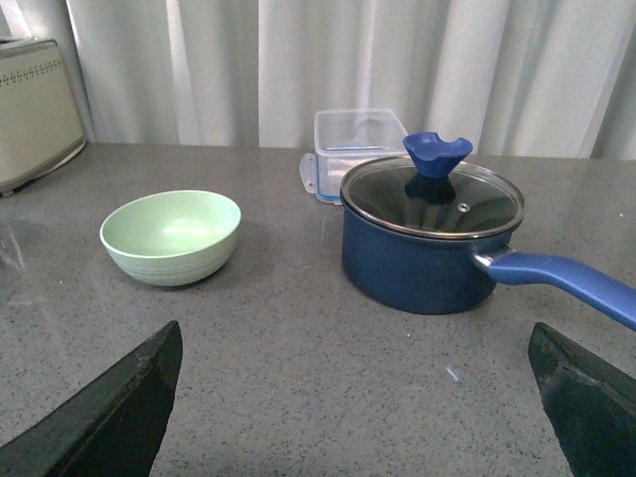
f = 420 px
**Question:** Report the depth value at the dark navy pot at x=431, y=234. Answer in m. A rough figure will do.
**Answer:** 0.34 metres

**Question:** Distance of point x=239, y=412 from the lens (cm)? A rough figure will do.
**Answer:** 30 centimetres

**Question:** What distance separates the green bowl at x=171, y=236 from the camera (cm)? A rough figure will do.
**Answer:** 47 centimetres

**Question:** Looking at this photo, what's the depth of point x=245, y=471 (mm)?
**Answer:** 262 millimetres

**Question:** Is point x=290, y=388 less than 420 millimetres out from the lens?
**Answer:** Yes

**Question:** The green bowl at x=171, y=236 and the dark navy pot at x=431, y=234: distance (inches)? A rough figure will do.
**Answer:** 11 inches

